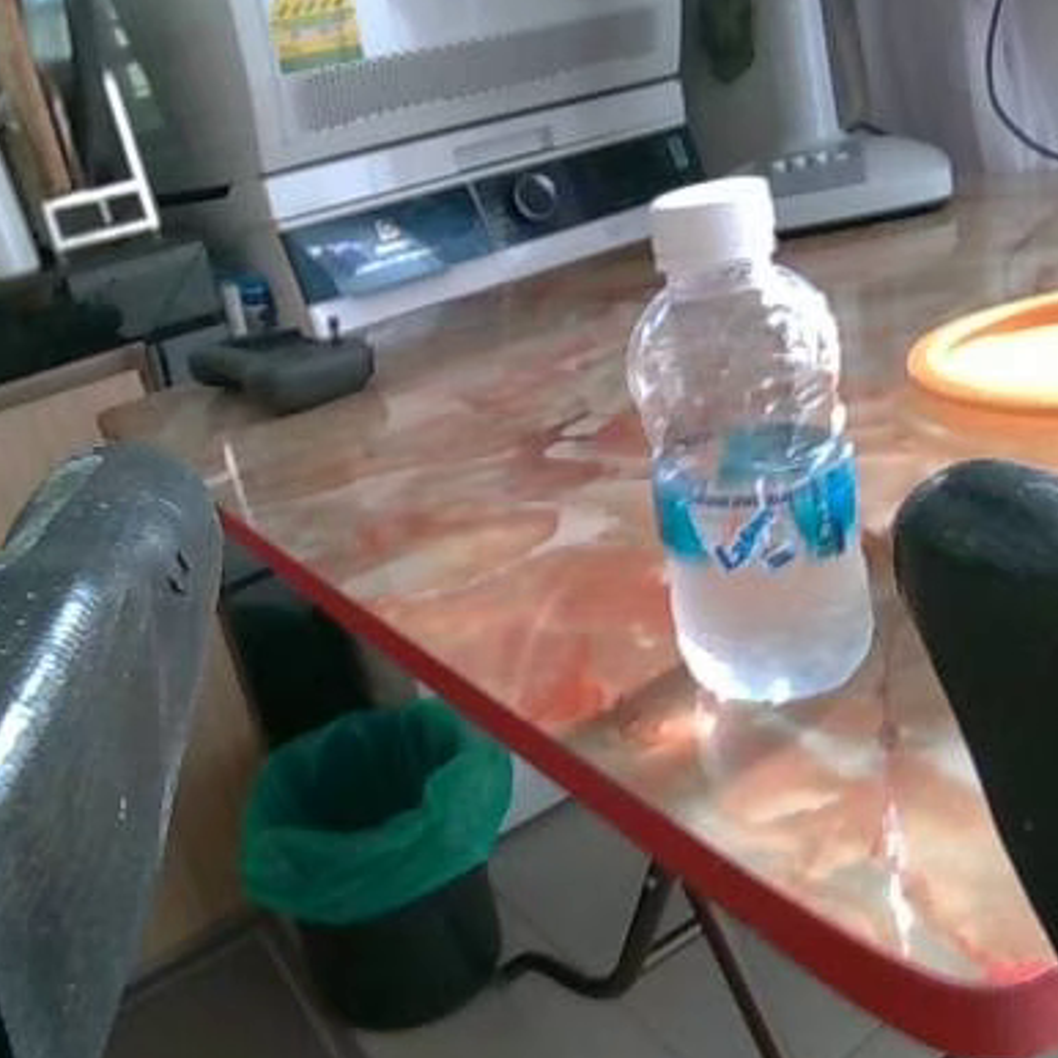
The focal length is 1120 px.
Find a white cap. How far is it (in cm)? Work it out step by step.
Position in the image: (716, 223)
Endpoints: (653, 235), (774, 213)
Apparent span = √((774 - 653)² + (235 - 213)²) = 123 px
Physical span ≈ 3.2 cm
Depth = focal length × physical span / apparent span = 1120 × 3.2 / 123 = 29.1 cm
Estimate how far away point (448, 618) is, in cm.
40.6
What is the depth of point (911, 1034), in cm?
21.9
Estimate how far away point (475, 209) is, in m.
1.16
